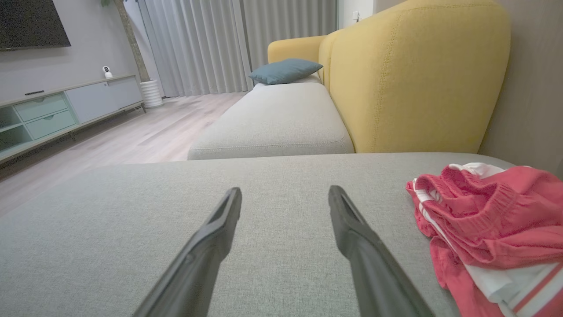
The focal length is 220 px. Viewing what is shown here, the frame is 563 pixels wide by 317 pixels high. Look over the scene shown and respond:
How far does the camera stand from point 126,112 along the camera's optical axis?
10.026 ft

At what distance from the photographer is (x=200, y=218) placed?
324 mm

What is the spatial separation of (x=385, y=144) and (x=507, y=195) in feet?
1.408

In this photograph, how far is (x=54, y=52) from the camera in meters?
2.081

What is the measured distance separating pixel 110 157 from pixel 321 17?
10.756 ft

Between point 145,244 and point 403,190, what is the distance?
1.272 ft

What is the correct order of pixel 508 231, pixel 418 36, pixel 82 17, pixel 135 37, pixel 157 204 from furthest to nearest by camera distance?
pixel 135 37 > pixel 82 17 > pixel 418 36 > pixel 157 204 > pixel 508 231

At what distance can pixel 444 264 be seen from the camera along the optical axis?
0.689ft

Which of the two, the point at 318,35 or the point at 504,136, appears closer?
the point at 504,136

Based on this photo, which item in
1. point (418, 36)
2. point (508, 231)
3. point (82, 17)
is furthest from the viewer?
point (82, 17)

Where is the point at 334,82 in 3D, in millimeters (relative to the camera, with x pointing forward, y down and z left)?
(1211, -523, -295)

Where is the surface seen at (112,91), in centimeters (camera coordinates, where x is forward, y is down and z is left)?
(242.2, -97.2, 194.0)

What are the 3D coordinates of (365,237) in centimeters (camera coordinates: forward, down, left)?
(7.5, 2.1, -2.9)

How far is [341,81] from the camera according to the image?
0.964 metres

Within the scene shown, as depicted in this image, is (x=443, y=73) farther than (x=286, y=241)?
Yes

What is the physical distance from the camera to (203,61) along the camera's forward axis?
3580 millimetres

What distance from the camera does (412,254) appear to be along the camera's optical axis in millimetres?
241

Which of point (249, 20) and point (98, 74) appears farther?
point (249, 20)

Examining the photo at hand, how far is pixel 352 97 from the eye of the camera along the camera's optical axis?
0.725m

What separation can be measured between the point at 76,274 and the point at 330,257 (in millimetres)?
320

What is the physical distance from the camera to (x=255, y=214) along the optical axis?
31.8 centimetres

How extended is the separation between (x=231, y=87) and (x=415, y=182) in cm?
394.1

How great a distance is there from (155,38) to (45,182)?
124.33 inches
